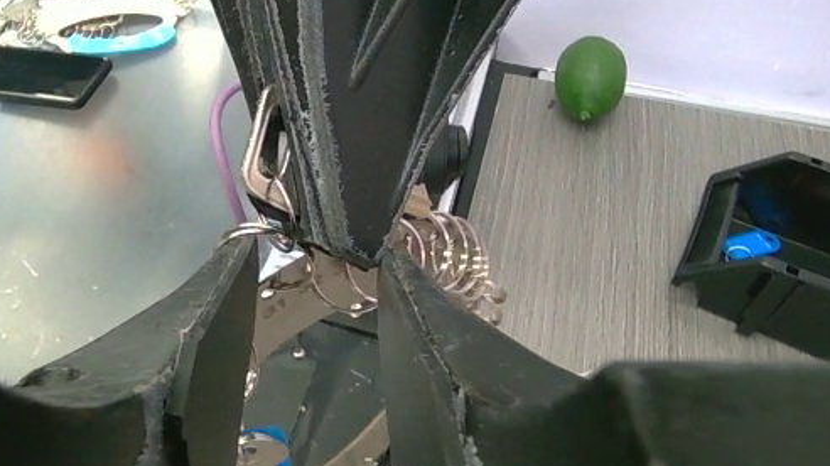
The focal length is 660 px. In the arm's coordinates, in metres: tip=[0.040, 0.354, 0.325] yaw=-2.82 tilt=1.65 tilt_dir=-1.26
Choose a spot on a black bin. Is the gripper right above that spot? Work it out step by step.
Black bin: at (798, 296)
Where the gripper would land: (314, 258)
Offset right in the image ~ 0.300 m
Offset up in the image ~ 0.147 m (measured parallel to the ground, though from here the point appears below the landing spot)
Image right, in the arm's axes = (cos(yaw), sin(yaw)) = (cos(-2.82), sin(-2.82)) = (-0.949, -0.316)
Image up, in the arm's axes = (-sin(yaw), cos(yaw)) = (0.316, -0.949)
Move = offset right * image right + offset up * image up = 0.300 * (-0.949, -0.316) + 0.147 * (0.316, -0.949) = (-0.238, -0.234) m
Goal = tip + move = (0.040, 0.354) + (-0.238, -0.234) = (-0.198, 0.120) m
Distance to move = sqrt((-0.238)**2 + (-0.234)**2) = 0.334 m
Lined up (within 0.02 m)? 0.334 >= 0.02, so no
